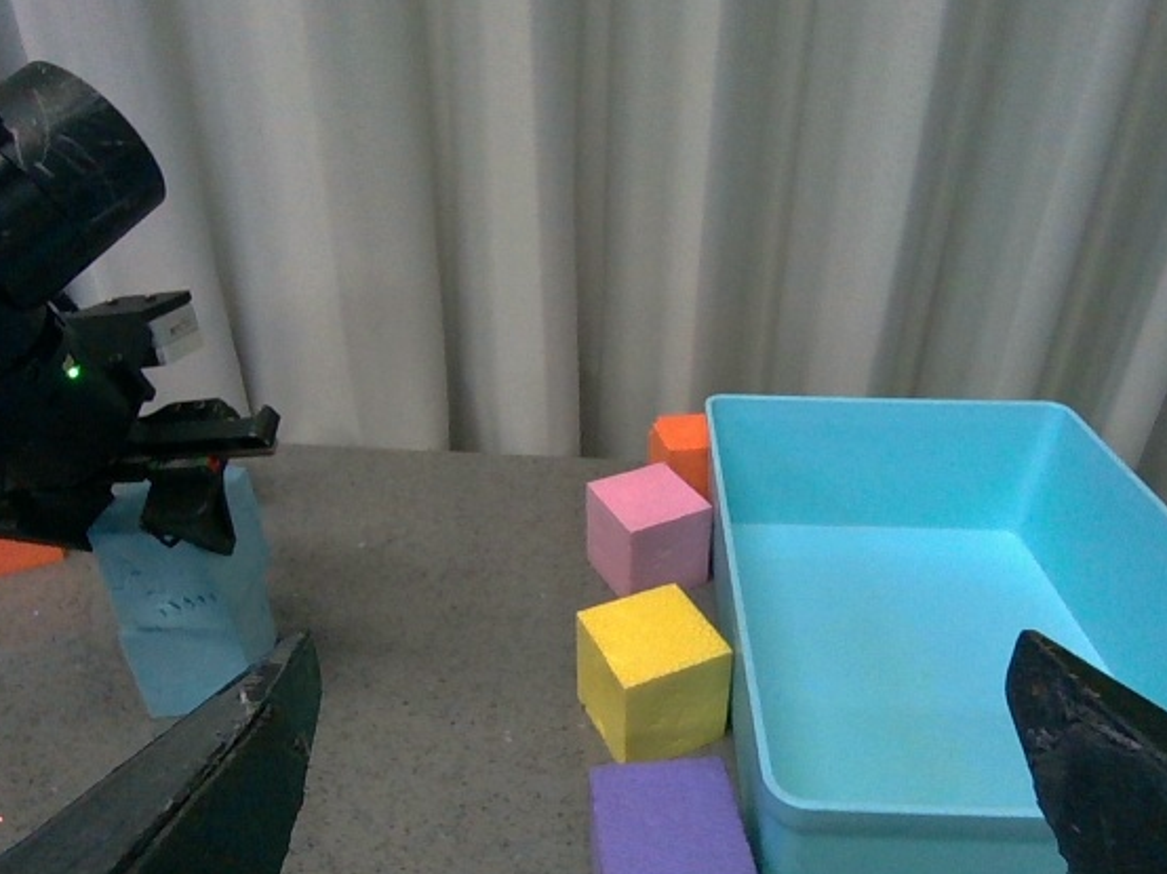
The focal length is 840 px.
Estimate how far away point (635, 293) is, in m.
0.67
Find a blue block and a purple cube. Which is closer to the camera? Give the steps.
Blue block: at (190, 607), depth ≈ 41.0 cm
Purple cube: at (673, 864), depth ≈ 31.7 cm
Depths: 31.7 < 41.0
Closer: purple cube
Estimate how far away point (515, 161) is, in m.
0.59
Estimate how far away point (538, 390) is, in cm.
68.0
